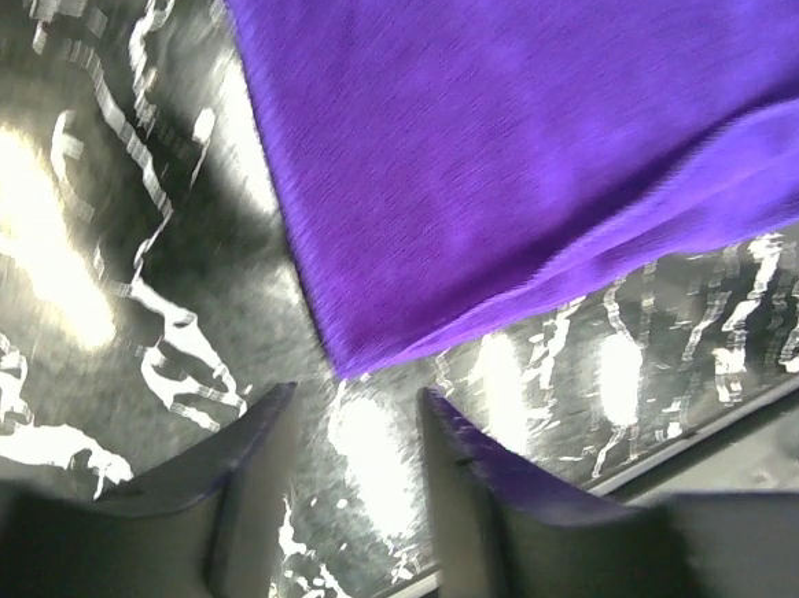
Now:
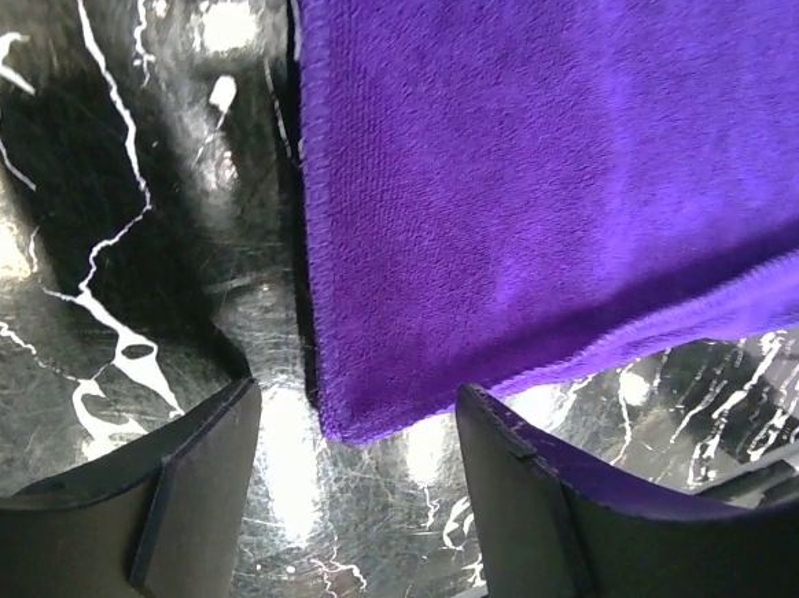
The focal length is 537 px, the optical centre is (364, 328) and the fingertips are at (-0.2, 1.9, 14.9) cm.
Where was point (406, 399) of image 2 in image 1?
[394, 334]
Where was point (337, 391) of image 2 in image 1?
[334, 334]
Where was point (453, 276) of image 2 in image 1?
[412, 228]
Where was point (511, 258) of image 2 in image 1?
[459, 206]
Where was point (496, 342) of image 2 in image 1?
[469, 276]
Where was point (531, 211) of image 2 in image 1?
[464, 166]
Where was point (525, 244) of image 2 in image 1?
[468, 193]
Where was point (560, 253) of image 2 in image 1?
[503, 194]
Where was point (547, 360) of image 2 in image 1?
[508, 285]
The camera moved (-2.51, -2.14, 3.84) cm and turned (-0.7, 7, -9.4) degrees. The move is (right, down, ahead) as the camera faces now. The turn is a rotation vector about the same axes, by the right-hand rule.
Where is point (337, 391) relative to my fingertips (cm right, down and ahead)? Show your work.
Match in image 1: (334, 334)
Lens distortion: small
With the camera's turn undone = (334, 334) rotated by (0.7, -7, 9.4) degrees = (268, 317)
Parallax in y = 317 - 391 = -74 px
Pixels from centre = 317 - 328 = -11 px
Depth = (focal length * move down - pixels from centre * move ahead) / parallax = (537 * (-2.14) - (-11) * 3.84) / (-74) = (-1149.18 - (-42.24)) / (-74) = -1106.94 / (-74) = 15.0 cm
Right of the camera = (x - centre x) * depth / focal length = (337 - 364) * 15.0 / 537 = -0.8 cm
Down from the camera = (y - centre y) * depth / focal length = (391 - 328) * 15.0 / 537 = 1.8 cm
From the fingertips = (right, down, depth) - fingertips = (-0.8, 1.8, 15.0) - (-0.2, 1.9, 14.9) = (-0.6, -0.1, 0.1) cm
Between the fingers? yes
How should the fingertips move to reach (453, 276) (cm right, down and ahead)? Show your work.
Match in image 1: (412, 228)
Lens distortion: small
With the camera's turn undone = (412, 228) rotated by (0.7, -7, 9.4) degrees = (363, 226)
Parallax in x = 363 - 453 = -90 px
Pixels from centre = 363 - 364 = -1 px
Depth = (focal length * move right - pixels from centre * move ahead) / parallax = (537 * (-2.51) - (-1) * 3.84) / (-90) = (-1347.87 - (-3.84)) / (-90) = -1344.03 / (-90) = 14.9 cm
Right of the camera = (x - centre x) * depth / focal length = (453 - 364) * 14.9 / 537 = 2.5 cm
Down from the camera = (y - centre y) * depth / focal length = (276 - 328) * 14.9 / 537 = -1.4 cm
From the fingertips = (right, down, depth) - fingertips = (2.5, -1.4, 14.9) - (-0.2, 1.9, 14.9) = (2.7, -3.3, 0.0) cm
Between the fingers? no
